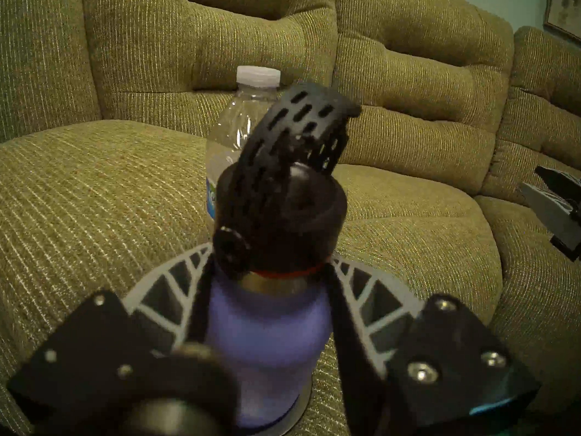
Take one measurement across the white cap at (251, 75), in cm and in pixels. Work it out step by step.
Physical size ~ 2.7 cm
Edges: (236, 74), (280, 79)
Size in the image = sqrt((280 - 236)**2 + (79 - 74)**2) = 44 px
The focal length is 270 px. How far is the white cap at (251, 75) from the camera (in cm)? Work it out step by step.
Depth = focal length * physical size / size in the image = 270 * 2.7 / 44 = 16.6 cm
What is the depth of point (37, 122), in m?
0.404
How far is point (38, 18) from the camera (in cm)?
37.6
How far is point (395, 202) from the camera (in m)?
0.591
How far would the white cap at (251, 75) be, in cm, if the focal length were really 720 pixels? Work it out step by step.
Depth = focal length * physical size / size in the image = 720 * 2.7 / 44 = 44.2 cm
